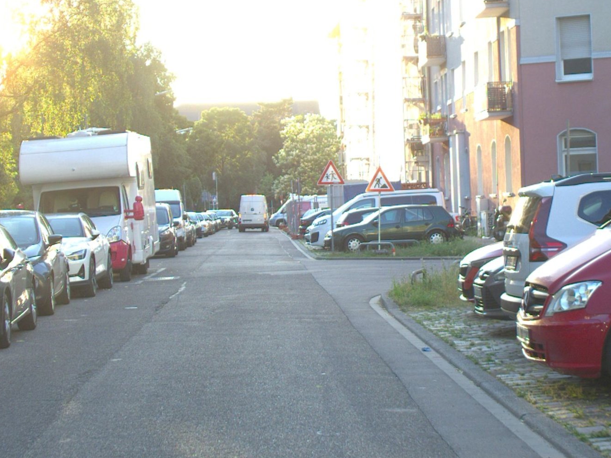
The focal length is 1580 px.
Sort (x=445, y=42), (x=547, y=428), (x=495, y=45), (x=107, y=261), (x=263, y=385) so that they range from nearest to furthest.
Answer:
(x=547, y=428) < (x=263, y=385) < (x=107, y=261) < (x=495, y=45) < (x=445, y=42)

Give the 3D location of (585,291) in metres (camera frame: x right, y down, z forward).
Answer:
(2.06, 0.46, 11.67)

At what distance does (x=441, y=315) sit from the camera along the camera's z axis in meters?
19.7

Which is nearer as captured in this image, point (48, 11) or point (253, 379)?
point (253, 379)

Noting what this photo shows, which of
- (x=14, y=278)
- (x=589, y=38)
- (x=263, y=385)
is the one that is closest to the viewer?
(x=263, y=385)

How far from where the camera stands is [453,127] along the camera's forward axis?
229 feet

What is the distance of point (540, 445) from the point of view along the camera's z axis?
990cm

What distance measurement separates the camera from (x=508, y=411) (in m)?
11.4

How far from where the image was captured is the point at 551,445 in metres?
9.90

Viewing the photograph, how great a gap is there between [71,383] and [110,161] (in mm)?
19852

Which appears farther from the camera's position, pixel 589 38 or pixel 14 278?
pixel 589 38

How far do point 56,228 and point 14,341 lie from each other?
6.30 metres

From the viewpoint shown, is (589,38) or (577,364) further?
(589,38)

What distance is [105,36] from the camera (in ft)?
149

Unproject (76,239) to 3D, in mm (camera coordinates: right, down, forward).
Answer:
(-3862, 182, 26636)

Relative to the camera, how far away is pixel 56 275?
2247 cm

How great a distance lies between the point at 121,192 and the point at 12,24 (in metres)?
11.7

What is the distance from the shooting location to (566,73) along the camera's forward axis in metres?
50.1

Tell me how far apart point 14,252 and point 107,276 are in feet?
29.8

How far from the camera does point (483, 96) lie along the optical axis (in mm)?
63325

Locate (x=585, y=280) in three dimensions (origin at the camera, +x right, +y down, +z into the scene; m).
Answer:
(2.05, 0.37, 11.56)

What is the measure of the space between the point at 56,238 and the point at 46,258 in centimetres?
297

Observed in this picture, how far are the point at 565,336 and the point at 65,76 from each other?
35363mm
